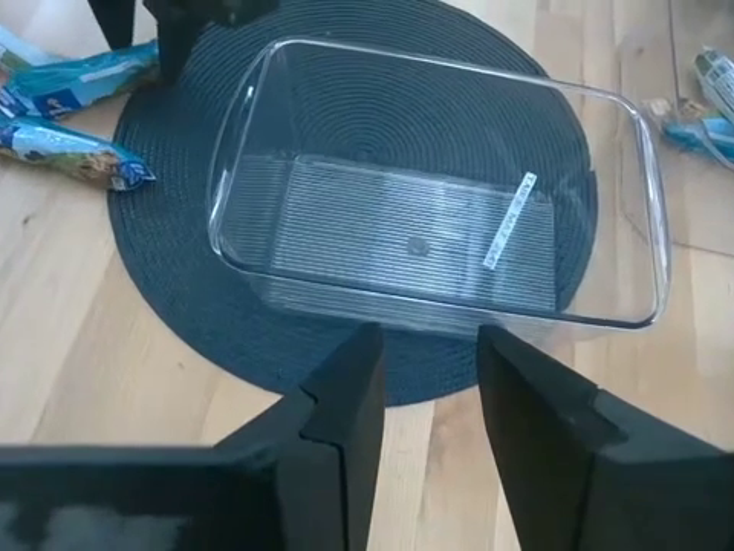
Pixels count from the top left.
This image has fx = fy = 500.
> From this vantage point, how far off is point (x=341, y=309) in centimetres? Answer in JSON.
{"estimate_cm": 34}
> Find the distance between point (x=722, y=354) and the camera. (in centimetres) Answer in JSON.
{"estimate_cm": 36}
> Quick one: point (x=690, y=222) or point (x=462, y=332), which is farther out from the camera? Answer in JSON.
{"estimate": "point (x=690, y=222)"}
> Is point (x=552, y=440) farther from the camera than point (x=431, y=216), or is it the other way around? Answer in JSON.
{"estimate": "point (x=431, y=216)"}
